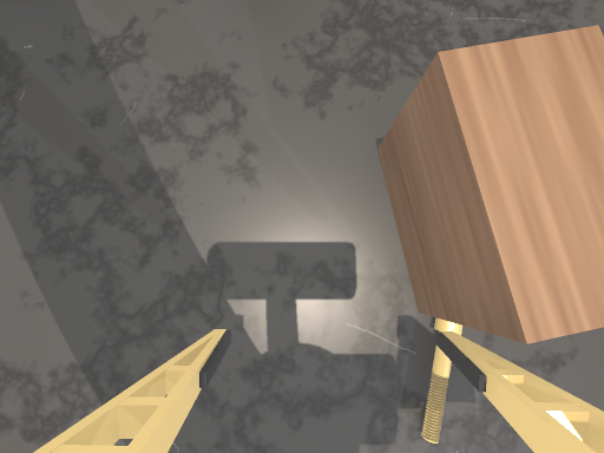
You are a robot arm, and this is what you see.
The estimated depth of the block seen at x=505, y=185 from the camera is ninety-one millimetres.
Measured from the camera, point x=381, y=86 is one hundred eighty millimetres away.
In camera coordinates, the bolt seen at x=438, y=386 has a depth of one hundred forty-four millimetres.
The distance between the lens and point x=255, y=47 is one hundred eighty-three millimetres.
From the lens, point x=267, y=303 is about one hundred fifty-eight millimetres away.
